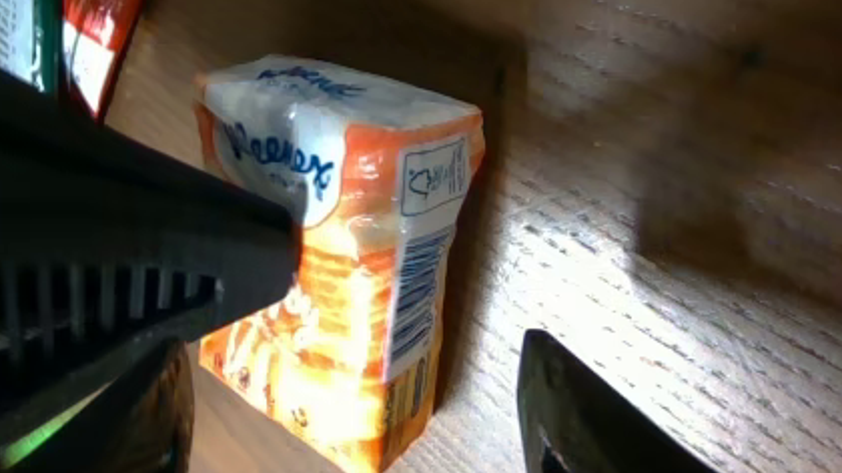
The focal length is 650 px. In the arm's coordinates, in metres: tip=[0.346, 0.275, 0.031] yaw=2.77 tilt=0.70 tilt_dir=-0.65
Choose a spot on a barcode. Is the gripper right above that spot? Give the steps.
Barcode: at (409, 305)
Where the gripper would land: (444, 319)
Offset right in the picture ≈ -0.003 m
Offset up in the picture ≈ 0.003 m
Picture right, in the arm's axes = (cos(yaw), sin(yaw)) = (cos(2.77), sin(2.77)) = (-0.932, 0.363)
Picture up, in the arm's axes = (-sin(yaw), cos(yaw)) = (-0.363, -0.932)
Move = offset right × picture right + offset up × picture up = -0.003 × (-0.932, 0.363) + 0.003 × (-0.363, -0.932) = (0.002, -0.004) m
Target = tip + move = (0.346, 0.275) + (0.002, -0.004) = (0.348, 0.271) m
Distance to move = √(0.002² + (-0.004)²) = 0.004 m
Lined up (within 0.02 m)? 0.004 < 0.02, so yes
